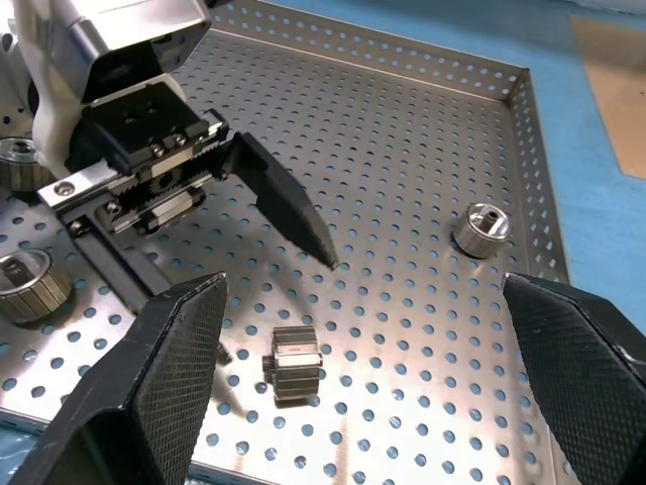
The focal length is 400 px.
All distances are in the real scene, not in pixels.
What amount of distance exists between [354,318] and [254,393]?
0.241ft

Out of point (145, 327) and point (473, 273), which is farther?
point (473, 273)

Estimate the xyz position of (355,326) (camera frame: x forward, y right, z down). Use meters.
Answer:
(0.239, 0.023, 0.051)

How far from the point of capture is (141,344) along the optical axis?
0.216ft

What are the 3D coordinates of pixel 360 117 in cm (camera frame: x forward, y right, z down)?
(36.8, 4.0, -11.7)

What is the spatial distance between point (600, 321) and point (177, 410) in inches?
3.01

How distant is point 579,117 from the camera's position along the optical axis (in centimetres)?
41.4

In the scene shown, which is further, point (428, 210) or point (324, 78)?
point (324, 78)

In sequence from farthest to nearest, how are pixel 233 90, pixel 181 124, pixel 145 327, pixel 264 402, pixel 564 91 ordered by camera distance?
pixel 564 91 > pixel 233 90 > pixel 264 402 > pixel 181 124 > pixel 145 327

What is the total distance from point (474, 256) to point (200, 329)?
9.68 inches

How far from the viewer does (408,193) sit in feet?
1.032

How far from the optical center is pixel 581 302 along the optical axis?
0.074m

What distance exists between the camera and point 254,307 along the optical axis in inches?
9.36

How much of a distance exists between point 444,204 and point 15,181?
304 mm

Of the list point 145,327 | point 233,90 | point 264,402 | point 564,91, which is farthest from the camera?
point 564,91

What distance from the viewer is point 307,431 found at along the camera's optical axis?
0.653ft

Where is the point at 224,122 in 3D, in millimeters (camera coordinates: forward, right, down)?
(179, -42, -55)

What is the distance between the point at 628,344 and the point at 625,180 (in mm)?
384

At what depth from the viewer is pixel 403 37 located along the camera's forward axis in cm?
40.1

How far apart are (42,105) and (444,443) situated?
0.239 meters

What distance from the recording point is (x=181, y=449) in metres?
0.070

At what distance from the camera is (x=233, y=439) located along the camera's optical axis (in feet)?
0.629

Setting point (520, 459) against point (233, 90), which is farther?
point (233, 90)
